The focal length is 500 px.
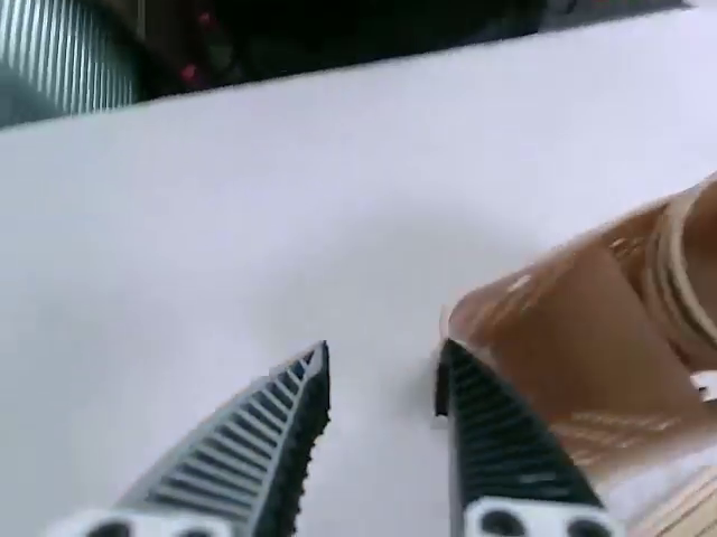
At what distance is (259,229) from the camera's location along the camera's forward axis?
0.379 meters

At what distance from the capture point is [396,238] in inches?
14.19

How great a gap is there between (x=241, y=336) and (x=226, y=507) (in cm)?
27.8

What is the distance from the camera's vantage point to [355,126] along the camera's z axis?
40.0 centimetres

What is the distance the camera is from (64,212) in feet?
1.352

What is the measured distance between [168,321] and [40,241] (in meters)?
0.139

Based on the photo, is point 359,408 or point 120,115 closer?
point 359,408

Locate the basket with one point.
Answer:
(560, 348)

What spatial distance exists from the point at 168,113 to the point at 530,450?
0.424 meters

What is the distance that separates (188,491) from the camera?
0.083m

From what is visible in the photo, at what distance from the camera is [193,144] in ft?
1.365

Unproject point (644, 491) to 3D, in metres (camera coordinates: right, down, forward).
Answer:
(0.161, 0.126, 0.287)

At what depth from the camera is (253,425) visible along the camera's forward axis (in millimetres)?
99

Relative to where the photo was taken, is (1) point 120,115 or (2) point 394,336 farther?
(1) point 120,115

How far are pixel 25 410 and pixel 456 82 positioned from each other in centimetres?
40.1

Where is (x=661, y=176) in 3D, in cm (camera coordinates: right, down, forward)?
(20.5, -6.4, 34.6)

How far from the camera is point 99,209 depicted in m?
0.407
